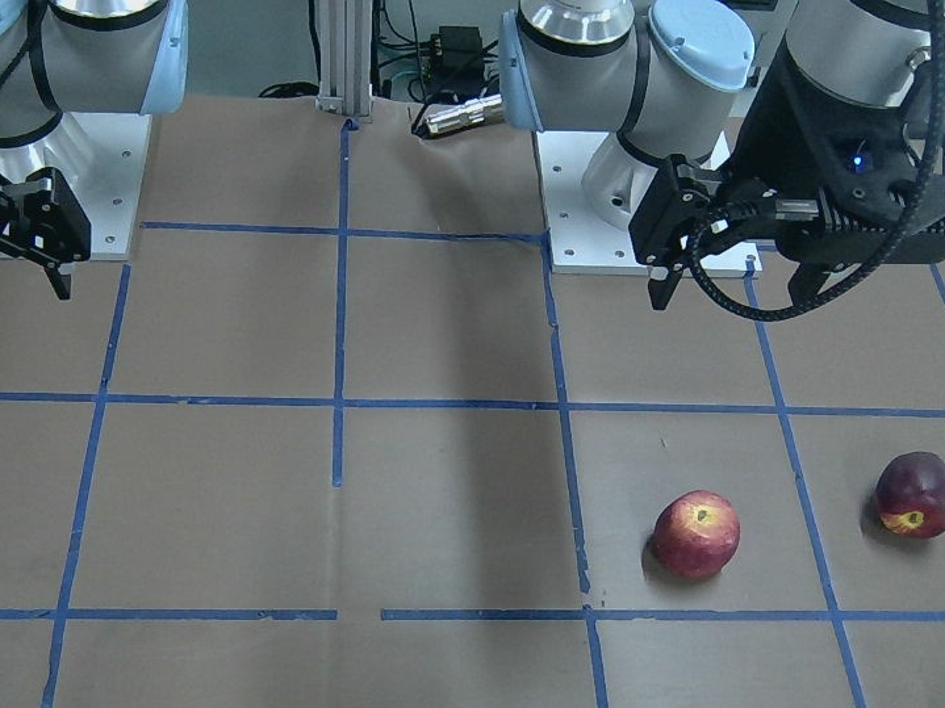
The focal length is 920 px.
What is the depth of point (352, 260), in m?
1.07
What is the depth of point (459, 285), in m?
1.05
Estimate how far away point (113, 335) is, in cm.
99.7
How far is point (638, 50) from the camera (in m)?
0.93
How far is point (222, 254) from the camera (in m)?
1.06
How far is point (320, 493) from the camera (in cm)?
91.1
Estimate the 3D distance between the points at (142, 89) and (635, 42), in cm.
50.6
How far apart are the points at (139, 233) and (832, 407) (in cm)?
80.6
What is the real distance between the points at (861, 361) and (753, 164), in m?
0.66
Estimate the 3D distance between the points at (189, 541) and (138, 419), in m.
0.15
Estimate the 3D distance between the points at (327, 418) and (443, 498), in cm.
15.1
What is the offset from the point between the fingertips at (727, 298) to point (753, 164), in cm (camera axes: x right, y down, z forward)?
-2.5, -4.7, -11.0
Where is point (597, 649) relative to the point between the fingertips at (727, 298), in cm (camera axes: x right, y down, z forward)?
-2.7, 27.3, 27.0
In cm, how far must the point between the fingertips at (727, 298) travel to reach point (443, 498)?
40.0
